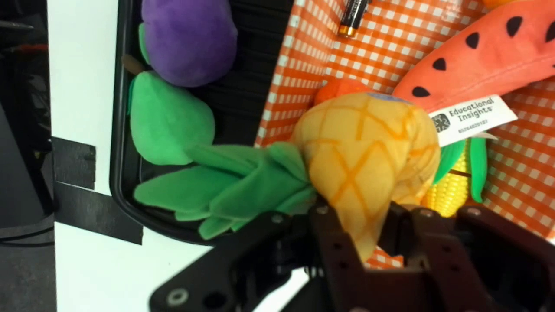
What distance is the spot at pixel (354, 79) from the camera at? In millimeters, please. 253 millimeters.
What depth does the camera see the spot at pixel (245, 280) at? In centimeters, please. 9.9 centimeters.
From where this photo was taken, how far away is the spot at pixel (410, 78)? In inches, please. 8.6 inches.
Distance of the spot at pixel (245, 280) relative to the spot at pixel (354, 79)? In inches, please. 7.7 inches.
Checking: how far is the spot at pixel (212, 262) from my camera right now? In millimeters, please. 97 millimeters.
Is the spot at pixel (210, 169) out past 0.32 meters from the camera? No.
